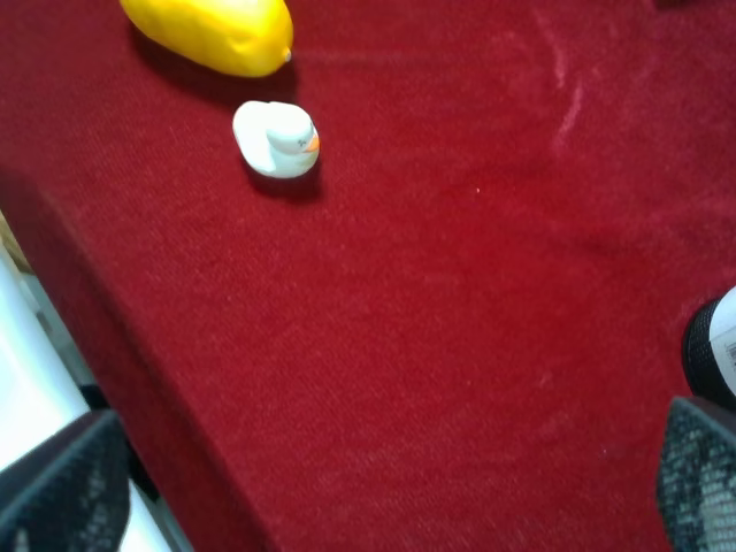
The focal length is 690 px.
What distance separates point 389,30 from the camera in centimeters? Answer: Looks like 45.4 centimetres.
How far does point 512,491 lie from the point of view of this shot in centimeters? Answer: Roughly 35.5 centimetres from the viewpoint.
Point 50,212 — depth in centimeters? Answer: It's about 40.1 centimetres away.
